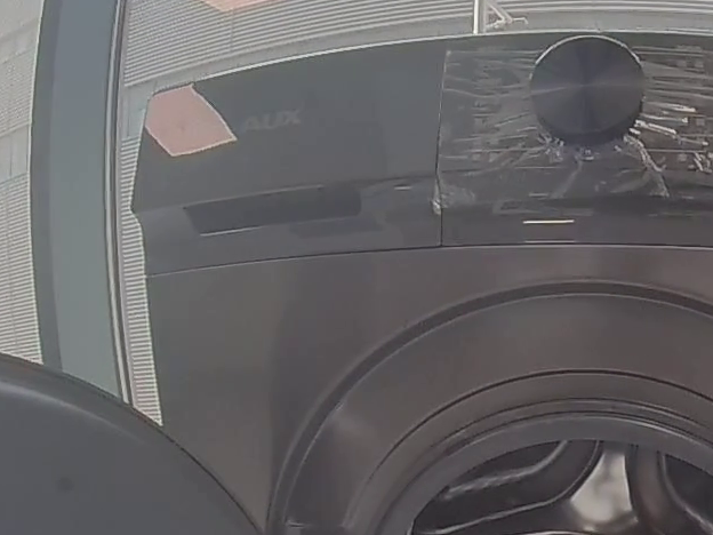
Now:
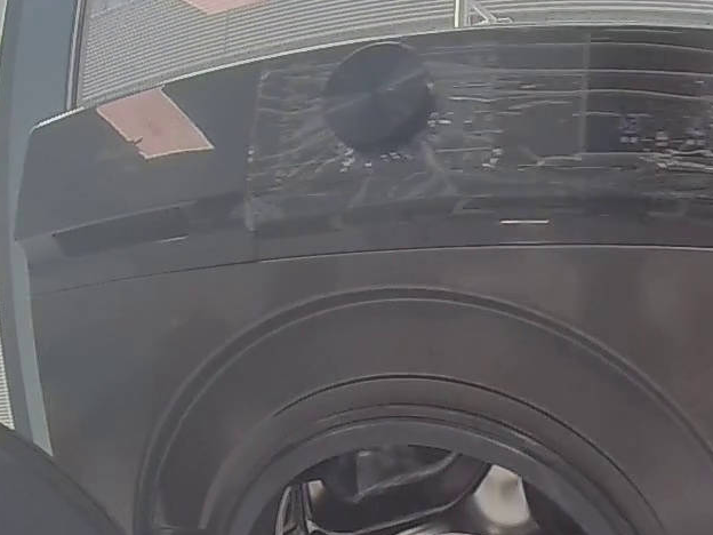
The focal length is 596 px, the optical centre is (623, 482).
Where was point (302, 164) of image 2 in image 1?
[500, 150]
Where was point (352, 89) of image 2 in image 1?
[560, 80]
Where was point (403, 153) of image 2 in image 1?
[615, 148]
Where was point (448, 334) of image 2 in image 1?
[644, 331]
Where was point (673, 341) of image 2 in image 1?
out of view
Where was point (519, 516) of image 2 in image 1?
[615, 511]
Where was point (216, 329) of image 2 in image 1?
[385, 316]
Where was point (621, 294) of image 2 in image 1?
out of view
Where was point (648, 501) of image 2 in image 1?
out of view
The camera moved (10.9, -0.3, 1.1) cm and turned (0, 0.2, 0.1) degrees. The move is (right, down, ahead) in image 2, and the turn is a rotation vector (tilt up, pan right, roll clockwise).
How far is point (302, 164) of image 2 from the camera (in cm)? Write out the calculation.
In image 1: (500, 150)
Lens distortion: too large to triangulate
Depth ≈ 27.9 cm
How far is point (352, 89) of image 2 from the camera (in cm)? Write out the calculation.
In image 1: (560, 80)
Lens distortion: too large to triangulate
Depth ≈ 26.4 cm
